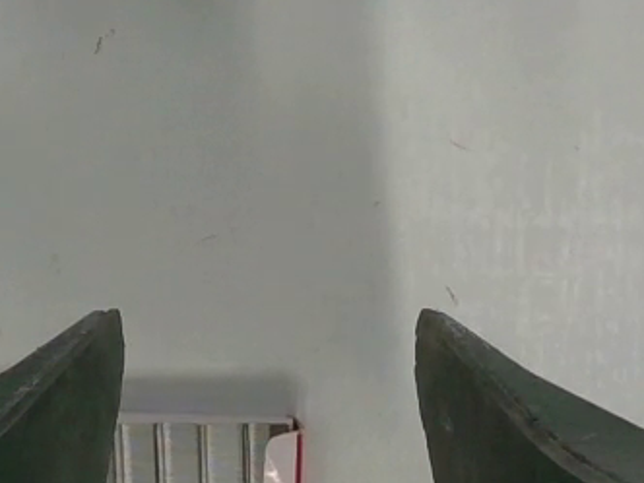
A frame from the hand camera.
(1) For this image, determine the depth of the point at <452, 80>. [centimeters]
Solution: 20.0 centimeters.
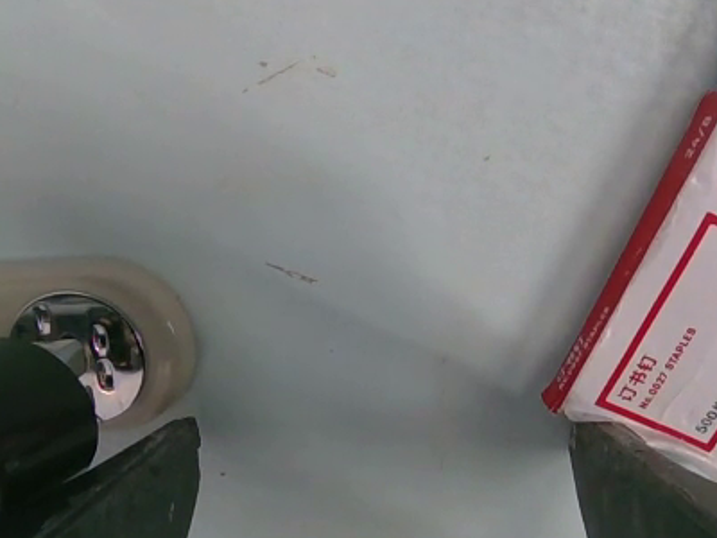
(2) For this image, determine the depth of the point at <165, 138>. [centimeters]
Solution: 13.9 centimeters.
